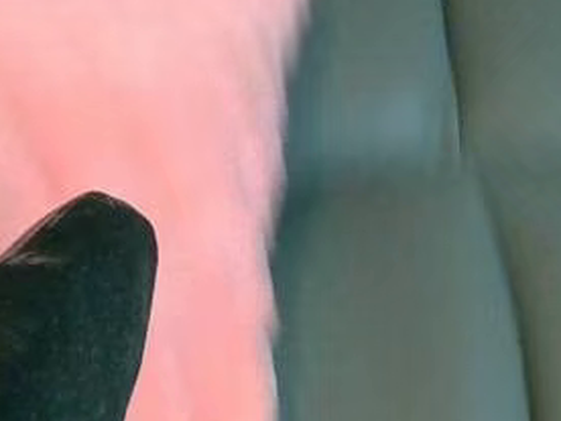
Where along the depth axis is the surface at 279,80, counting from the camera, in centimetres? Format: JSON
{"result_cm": 34.7}

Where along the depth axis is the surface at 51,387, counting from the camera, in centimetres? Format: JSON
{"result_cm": 7.4}

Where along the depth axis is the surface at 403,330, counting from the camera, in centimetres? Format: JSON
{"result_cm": 28.7}

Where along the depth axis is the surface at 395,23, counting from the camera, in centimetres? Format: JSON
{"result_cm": 39.4}

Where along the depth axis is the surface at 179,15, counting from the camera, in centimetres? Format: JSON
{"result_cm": 34.1}

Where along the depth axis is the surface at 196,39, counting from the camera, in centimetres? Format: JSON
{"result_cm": 33.7}

